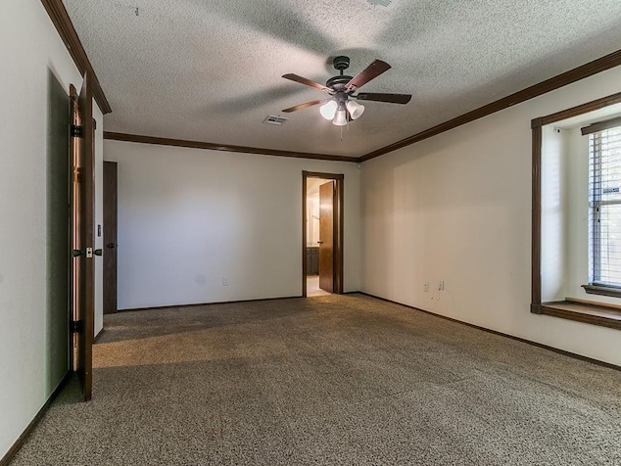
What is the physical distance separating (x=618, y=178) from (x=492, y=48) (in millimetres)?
1681

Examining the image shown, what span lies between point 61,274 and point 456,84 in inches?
148

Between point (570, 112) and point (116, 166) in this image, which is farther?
point (116, 166)

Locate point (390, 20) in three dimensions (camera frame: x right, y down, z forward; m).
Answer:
(0.53, -1.42, 2.22)

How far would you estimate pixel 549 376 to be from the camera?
2.58m

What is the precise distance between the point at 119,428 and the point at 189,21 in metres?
2.56

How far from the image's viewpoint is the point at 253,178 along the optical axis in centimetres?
559

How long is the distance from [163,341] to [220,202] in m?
2.54

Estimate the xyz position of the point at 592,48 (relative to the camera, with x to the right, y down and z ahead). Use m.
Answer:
(2.18, -1.43, 2.58)

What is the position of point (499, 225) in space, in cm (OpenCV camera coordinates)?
(208, -8, 368)

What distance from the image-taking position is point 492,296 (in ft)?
12.3

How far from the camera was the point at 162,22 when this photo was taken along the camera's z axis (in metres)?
2.25

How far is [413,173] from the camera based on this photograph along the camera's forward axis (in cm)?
499

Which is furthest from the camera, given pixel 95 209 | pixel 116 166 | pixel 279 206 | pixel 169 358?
pixel 279 206

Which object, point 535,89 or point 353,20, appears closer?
point 353,20

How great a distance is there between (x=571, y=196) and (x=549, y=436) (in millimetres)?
2459

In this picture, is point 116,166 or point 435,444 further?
point 116,166

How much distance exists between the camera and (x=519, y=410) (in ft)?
6.79

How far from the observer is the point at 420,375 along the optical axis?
258 cm

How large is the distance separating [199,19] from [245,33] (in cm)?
32

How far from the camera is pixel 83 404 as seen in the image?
2.11m

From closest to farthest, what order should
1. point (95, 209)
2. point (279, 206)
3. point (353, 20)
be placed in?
point (353, 20) < point (95, 209) < point (279, 206)

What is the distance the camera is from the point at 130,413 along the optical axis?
6.58ft
